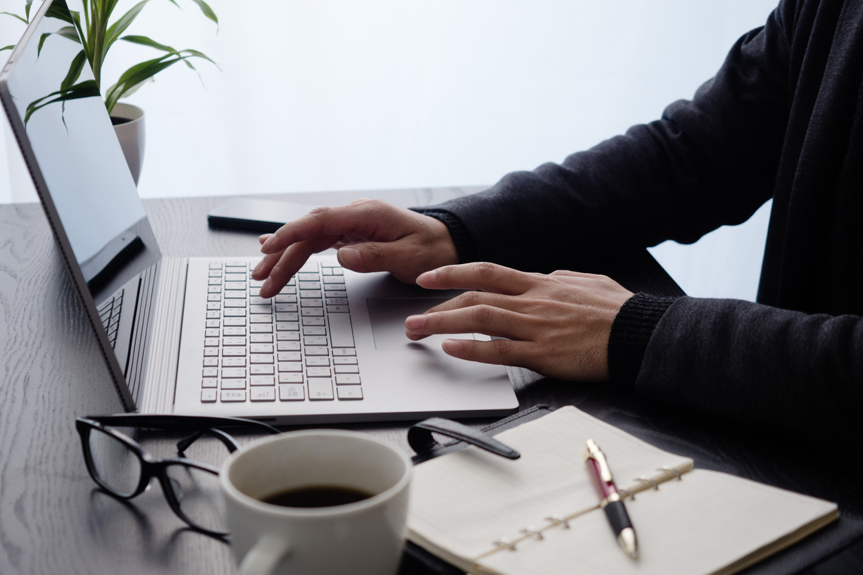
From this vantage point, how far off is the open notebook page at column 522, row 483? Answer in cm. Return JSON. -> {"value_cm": 53.2}
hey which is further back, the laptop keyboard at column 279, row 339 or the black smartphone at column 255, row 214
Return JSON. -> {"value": "black smartphone"}
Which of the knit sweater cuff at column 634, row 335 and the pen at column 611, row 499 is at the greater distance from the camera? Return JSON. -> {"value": "knit sweater cuff"}
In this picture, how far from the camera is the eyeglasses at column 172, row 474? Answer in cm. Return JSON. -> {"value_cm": 53.2}
